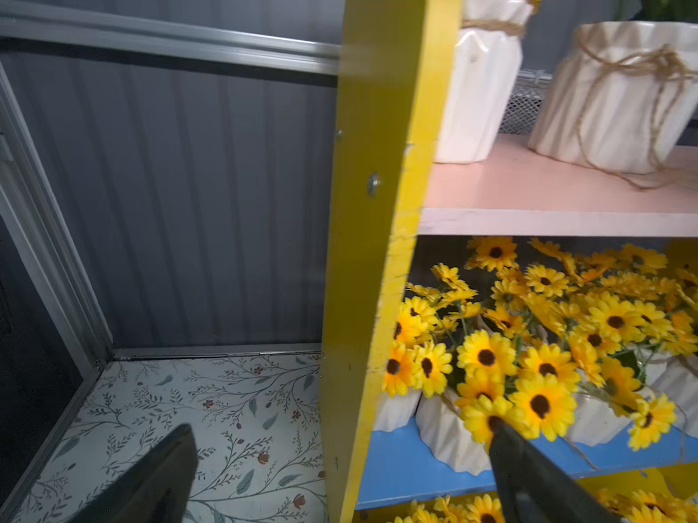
Give the lateral move that would center the gripper on the blue board at (402, 475). In cm, please. 5.9 centimeters right
Give the lateral move that would center the gripper on the twine at (492, 25). In cm, please. 7.8 centimeters right
How far forward, along the gripper's axis, is the twine at (492, 25) from the tips of the jaws in cm? around 13.1 centimeters
How far away does the blue board at (402, 475) sit from the point where this was shot in cm? around 28.9 centimeters
